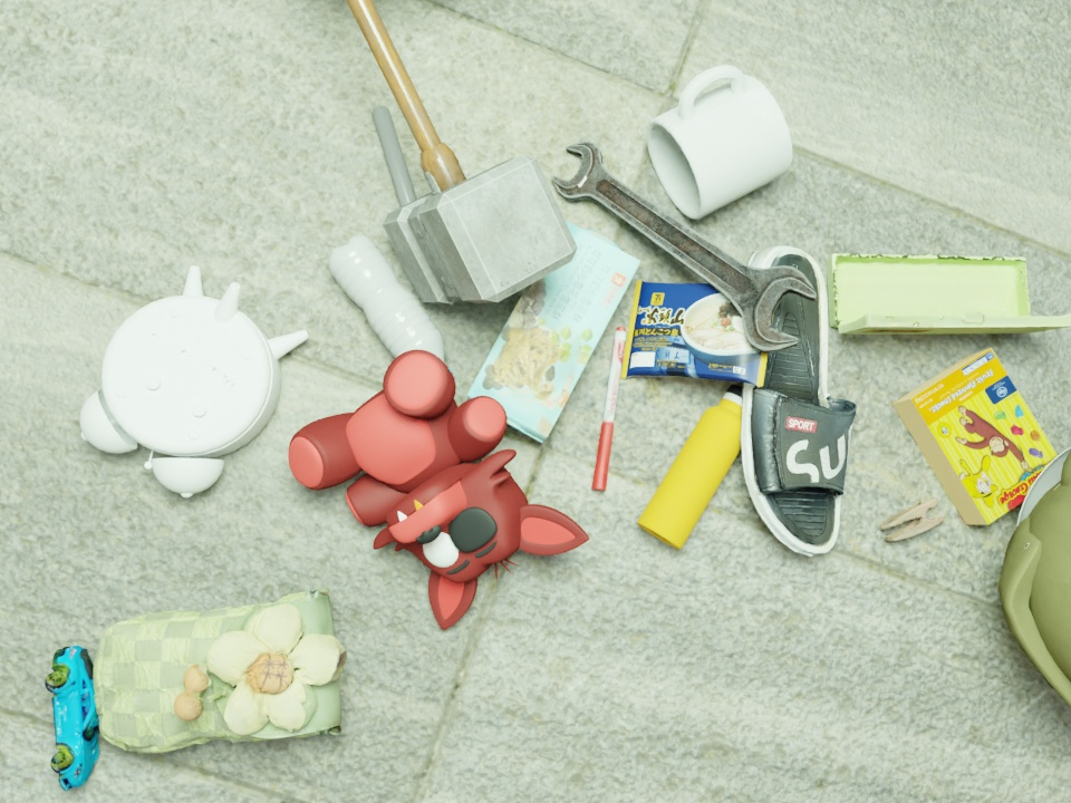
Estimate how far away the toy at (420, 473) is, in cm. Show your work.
Opposite edges: (402, 354), (554, 555)
Real size ≈ 19.6 cm
Size in pixels = √((554 - 402)² + (555 - 354)²) = 252 px
Focal length ≈ 1020 px
Distance from the camera = focal length · real size / size in pixels = 1020 · 19.6 / 252 = 79.3 cm
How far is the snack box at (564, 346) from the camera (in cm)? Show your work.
Opposite edges: (605, 237), (506, 422)
Real size ≈ 17.5 cm
Size in pixels = √((605 - 506)² + (422 - 237)²) = 210 px
Distance from the camera = focal length · real size / size in pixels = 1020 · 17.5 / 210 = 85.0 cm
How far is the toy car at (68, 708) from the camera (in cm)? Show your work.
Opposite edges: (68, 646), (77, 787)
Real size ≈ 10.7 cm
Size in pixels = √((77 - 68)² + (787 - 646)²) = 141 px
Distance from the camera = focal length · real size / size in pixels = 1020 · 10.7 / 141 = 77.4 cm
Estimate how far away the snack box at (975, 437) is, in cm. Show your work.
Opposite edges: (939, 374), (1019, 506)
Real size ≈ 13.6 cm
Size in pixels = √((1019 - 939)² + (506 - 374)²) = 154 px
Distance from the camera = focal length · real size / size in pixels = 1020 · 13.6 / 154 = 90.1 cm
